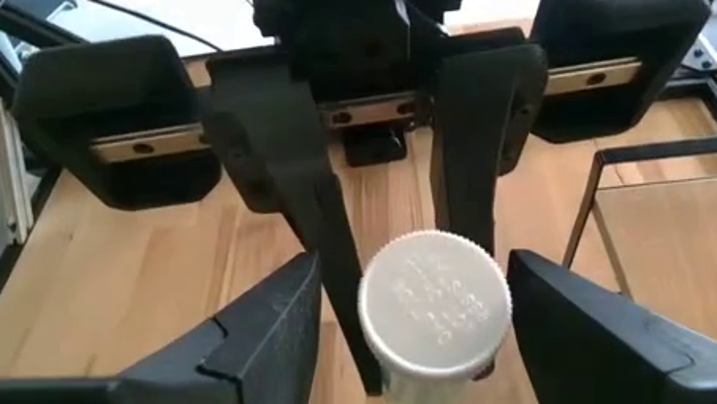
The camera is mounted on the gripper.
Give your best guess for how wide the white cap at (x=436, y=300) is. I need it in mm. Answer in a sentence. The true width of the white cap at (x=436, y=300) is 26 millimetres.
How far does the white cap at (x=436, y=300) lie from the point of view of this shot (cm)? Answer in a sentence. In this image, the depth of the white cap at (x=436, y=300) is roughly 8.6 centimetres.
